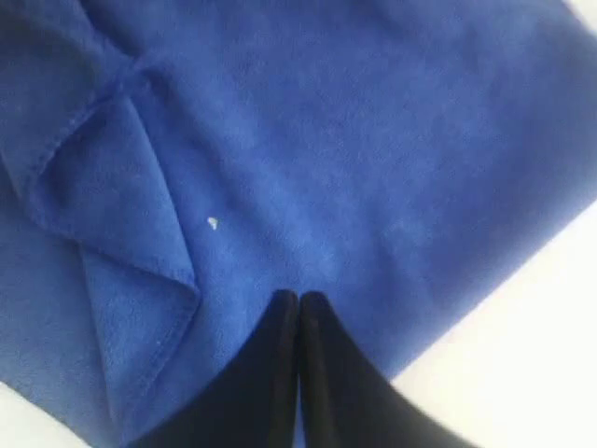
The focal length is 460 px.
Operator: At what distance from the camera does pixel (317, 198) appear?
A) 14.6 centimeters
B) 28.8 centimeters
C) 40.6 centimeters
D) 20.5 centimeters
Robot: D) 20.5 centimeters
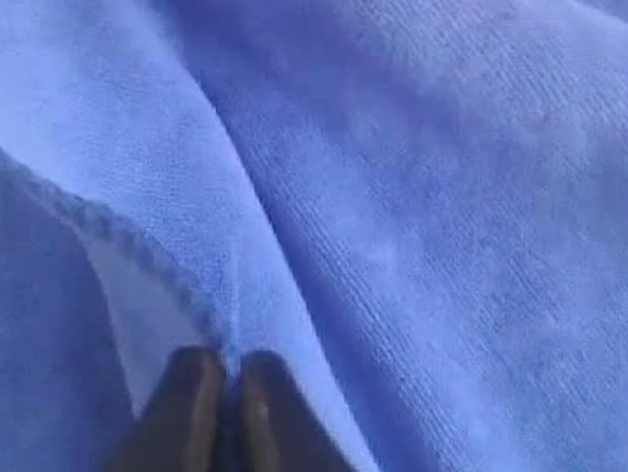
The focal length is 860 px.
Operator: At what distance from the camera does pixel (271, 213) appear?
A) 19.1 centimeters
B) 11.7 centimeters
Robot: A) 19.1 centimeters
